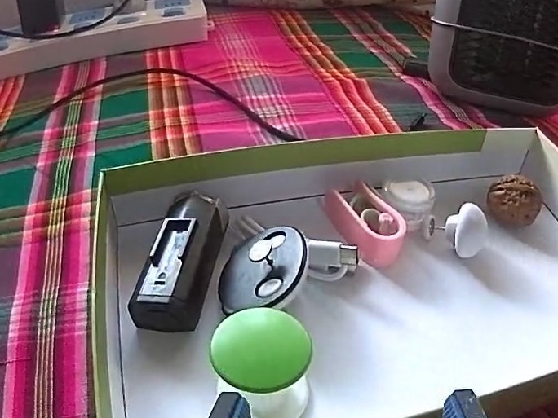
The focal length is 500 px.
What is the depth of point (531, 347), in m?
0.21
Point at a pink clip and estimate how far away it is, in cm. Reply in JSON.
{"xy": [374, 227], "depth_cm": 24.0}
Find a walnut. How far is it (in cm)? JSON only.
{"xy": [515, 198], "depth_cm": 24.9}
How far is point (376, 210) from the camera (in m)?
0.24
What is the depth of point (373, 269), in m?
0.23
